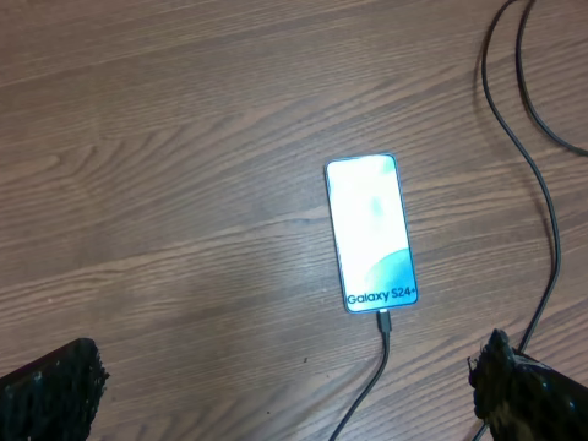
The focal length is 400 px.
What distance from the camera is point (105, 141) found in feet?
1.36

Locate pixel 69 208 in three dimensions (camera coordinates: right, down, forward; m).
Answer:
(-0.228, -0.012, 0.403)

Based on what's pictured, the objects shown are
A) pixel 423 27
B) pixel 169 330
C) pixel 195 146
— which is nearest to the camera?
pixel 169 330

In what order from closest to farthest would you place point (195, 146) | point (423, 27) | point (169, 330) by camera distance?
point (169, 330) < point (195, 146) < point (423, 27)

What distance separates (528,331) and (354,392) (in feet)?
0.63

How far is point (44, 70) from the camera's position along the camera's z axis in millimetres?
422

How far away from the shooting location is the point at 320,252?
1.345 ft

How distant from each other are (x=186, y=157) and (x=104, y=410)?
261 millimetres

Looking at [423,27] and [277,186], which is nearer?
[277,186]

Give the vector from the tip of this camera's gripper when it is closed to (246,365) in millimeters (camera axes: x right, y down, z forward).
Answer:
(-46, 109, 297)

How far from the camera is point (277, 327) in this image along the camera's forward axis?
1.307ft

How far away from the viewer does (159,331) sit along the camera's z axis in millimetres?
392

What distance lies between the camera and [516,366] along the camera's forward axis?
0.09 m

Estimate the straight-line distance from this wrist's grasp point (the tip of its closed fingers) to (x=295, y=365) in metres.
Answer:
0.32

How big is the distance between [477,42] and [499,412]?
18.34 inches

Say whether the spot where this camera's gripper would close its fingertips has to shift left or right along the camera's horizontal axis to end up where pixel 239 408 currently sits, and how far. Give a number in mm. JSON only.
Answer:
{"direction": "left", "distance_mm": 53}

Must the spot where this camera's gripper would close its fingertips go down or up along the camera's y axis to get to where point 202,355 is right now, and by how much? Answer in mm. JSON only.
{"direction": "down", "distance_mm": 99}

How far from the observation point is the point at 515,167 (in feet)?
1.42

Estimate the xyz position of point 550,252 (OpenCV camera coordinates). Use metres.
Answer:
(0.276, 0.035, 0.423)

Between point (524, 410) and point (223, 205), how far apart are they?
1.168 ft

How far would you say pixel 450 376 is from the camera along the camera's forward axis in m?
0.40

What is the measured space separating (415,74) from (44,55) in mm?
403

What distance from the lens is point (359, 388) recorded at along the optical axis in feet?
1.29

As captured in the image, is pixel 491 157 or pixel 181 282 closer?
pixel 181 282

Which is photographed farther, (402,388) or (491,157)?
(491,157)

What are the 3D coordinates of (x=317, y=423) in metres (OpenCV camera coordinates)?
(0.023, 0.199, 0.388)

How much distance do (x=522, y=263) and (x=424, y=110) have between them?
0.640ft
